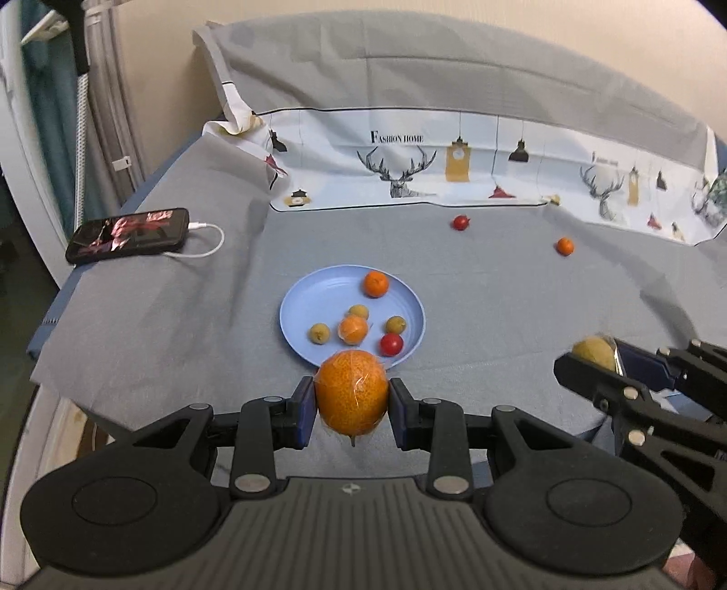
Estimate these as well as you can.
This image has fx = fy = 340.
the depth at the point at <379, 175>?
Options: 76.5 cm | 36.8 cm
76.5 cm
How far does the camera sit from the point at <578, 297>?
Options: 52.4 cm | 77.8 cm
52.4 cm
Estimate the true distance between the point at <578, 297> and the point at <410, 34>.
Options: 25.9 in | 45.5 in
25.9 in
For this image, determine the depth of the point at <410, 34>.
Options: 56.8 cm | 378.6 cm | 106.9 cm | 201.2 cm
56.8 cm
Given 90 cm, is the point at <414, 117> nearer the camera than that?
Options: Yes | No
Yes
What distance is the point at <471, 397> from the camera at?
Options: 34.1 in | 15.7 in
15.7 in
